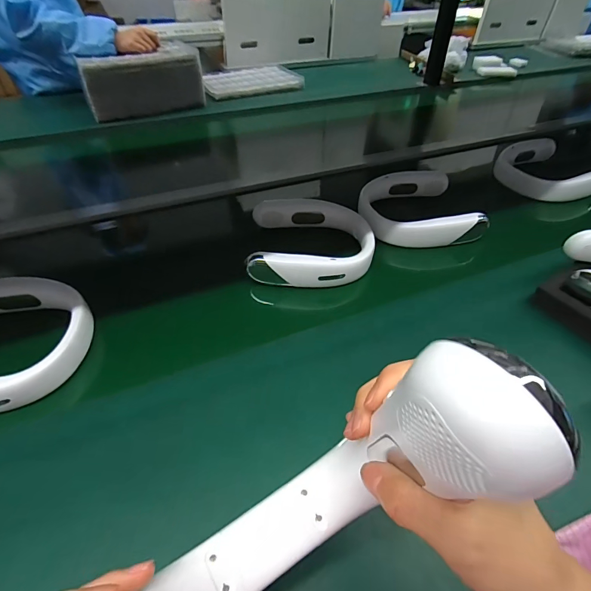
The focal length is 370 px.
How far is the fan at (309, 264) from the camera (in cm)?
60.6
